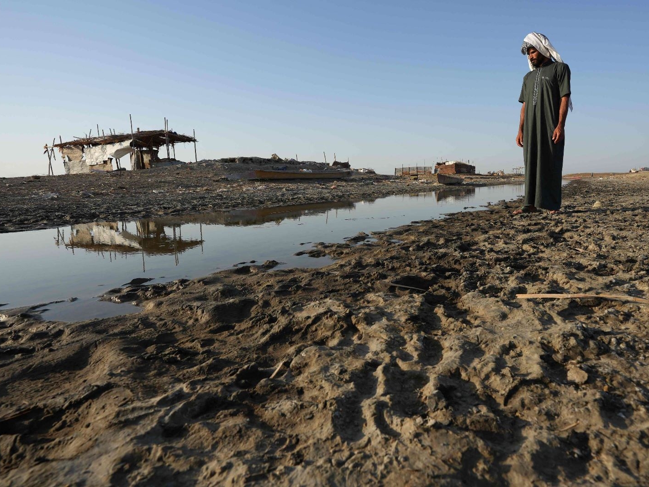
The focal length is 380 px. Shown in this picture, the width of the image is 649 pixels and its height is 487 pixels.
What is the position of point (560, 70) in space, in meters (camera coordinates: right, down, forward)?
(3.00, -2.20, 4.74)

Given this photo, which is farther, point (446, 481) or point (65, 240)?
point (65, 240)

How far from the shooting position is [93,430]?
4.20ft

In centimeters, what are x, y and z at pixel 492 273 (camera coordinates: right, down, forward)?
(121, 22, 271)

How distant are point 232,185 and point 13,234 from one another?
453 inches

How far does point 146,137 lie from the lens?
1059 inches

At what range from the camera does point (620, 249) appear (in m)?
3.11

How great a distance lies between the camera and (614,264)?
8.77ft

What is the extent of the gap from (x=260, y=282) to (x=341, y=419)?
180 centimetres

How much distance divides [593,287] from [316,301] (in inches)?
65.5

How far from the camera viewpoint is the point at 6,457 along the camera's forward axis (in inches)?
47.6

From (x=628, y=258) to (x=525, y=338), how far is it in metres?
1.79

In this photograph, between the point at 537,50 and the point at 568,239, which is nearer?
the point at 568,239

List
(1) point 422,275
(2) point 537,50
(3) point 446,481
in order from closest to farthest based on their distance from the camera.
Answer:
(3) point 446,481 < (1) point 422,275 < (2) point 537,50

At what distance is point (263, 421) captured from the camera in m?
1.30

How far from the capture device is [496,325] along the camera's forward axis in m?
1.88

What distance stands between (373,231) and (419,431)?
4324mm

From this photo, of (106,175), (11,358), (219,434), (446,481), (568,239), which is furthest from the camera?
(106,175)

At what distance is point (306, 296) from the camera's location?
254 cm

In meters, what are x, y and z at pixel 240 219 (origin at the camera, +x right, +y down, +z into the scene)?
(-1.54, -0.44, 7.12)

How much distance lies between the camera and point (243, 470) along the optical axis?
107 cm

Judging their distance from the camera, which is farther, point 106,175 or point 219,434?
point 106,175

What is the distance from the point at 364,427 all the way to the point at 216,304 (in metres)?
1.44
